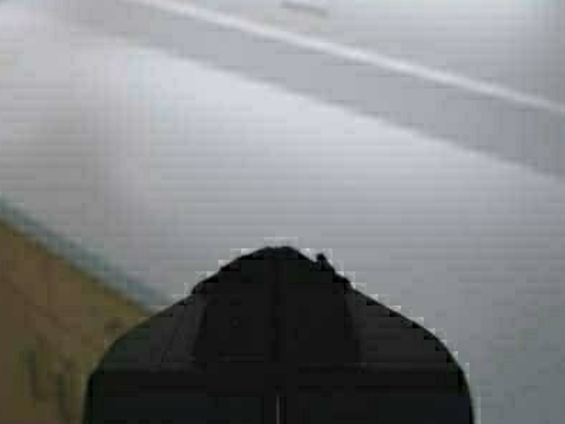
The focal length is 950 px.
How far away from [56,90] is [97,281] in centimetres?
55.6

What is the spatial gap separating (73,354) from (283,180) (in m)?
0.375

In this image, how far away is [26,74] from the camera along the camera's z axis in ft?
5.596

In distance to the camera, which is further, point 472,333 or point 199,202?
point 199,202

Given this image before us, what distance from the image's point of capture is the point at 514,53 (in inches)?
51.20

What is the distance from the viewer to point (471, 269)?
1079 millimetres

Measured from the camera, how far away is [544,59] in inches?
50.06

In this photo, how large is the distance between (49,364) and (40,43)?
77.7 centimetres

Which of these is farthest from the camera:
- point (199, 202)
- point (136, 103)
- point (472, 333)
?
point (136, 103)

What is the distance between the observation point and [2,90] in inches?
64.21

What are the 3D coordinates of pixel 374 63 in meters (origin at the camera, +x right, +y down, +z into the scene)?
(0.143, -0.230, 1.478)

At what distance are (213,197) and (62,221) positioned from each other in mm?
197

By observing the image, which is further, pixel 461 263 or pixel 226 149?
pixel 226 149

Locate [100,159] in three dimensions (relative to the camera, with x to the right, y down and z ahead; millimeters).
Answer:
(-259, -75, 1359)

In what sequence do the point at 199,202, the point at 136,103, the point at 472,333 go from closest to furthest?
the point at 472,333 < the point at 199,202 < the point at 136,103

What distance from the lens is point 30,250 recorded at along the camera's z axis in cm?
129.3

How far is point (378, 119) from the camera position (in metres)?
1.504

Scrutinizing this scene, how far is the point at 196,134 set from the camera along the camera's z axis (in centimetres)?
144.9

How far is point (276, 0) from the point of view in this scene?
159.5 centimetres

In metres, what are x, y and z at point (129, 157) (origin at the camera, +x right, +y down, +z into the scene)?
(-0.220, -0.078, 1.365)

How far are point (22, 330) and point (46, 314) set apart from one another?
0.337ft

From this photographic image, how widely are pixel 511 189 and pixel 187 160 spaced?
0.452m
